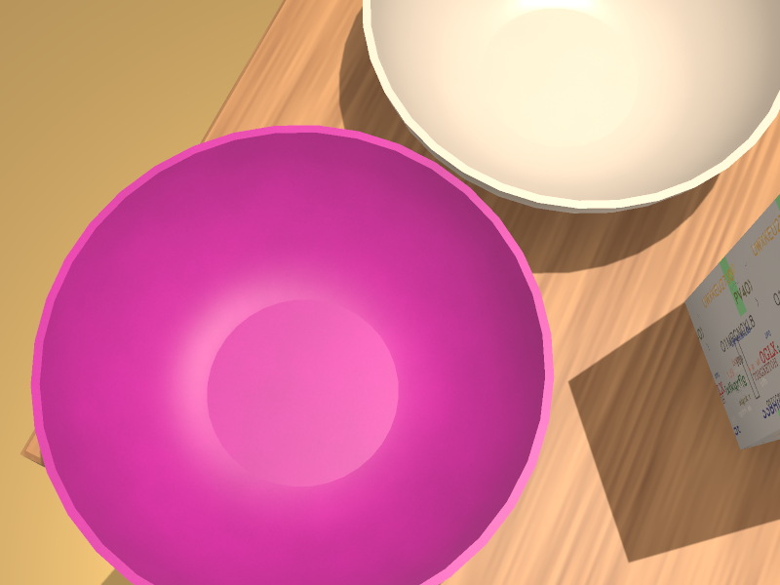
Input: From this vantage point, how far off is the bowl @ (292, 367)? Give it in centimeters. Leave out the unit.
Output: 40.7
Input: I'd like the distance from the camera to the point at (665, 216). Give it in centimeters. Leave out the unit.
Output: 43.2
Input: Say how far the bowl @ (292, 367) is from the point at (364, 170). Give it in centimeters. Leave out the unit.
Output: 7.9
Input: how far away is the point at (186, 399) from the camera in this shot
Give it in centimeters. Leave out the unit.
Output: 40.2
Input: distance from the point at (567, 253) to the point at (499, 276)? Give it in centimeters. Leave out the unit.
Output: 5.5
